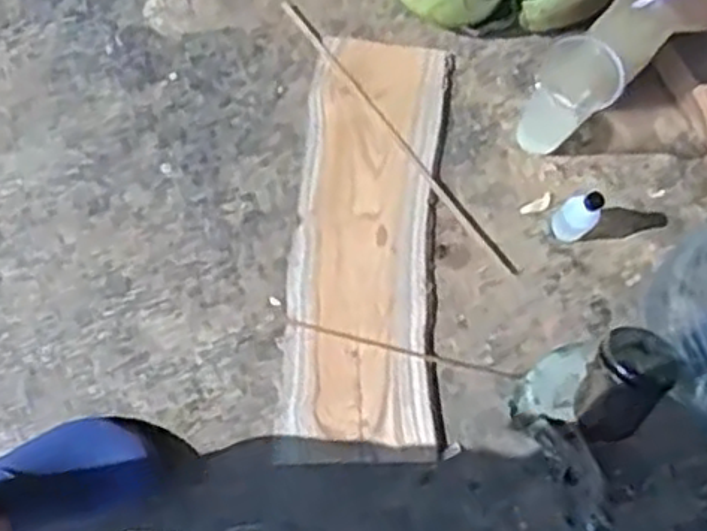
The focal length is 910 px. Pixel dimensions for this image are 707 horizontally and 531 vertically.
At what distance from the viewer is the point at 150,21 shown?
1125 millimetres

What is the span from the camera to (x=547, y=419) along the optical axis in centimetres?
103.7

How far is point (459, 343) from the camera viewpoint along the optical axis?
1064mm

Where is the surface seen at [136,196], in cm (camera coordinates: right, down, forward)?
(-25.9, -8.2, 107.9)

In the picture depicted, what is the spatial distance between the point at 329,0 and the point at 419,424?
541mm

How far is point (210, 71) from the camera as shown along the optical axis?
112.0 centimetres

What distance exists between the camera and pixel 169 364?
1.037 meters

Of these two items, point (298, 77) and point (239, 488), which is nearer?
point (239, 488)

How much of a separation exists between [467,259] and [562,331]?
0.139 m

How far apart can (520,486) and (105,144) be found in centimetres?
62.9

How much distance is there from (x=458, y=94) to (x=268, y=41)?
246 millimetres

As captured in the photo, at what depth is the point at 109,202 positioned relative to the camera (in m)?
1.077

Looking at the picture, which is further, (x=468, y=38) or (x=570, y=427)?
(x=468, y=38)

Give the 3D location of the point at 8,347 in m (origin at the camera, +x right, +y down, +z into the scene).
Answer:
(-0.392, 0.094, 1.021)

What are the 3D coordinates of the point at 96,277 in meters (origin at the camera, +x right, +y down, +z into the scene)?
(-0.300, 0.014, 1.051)

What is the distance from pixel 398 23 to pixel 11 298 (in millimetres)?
581

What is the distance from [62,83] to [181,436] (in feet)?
1.492

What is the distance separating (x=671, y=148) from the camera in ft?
3.737

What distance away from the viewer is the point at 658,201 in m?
1.123

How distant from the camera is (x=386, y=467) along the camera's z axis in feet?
3.335
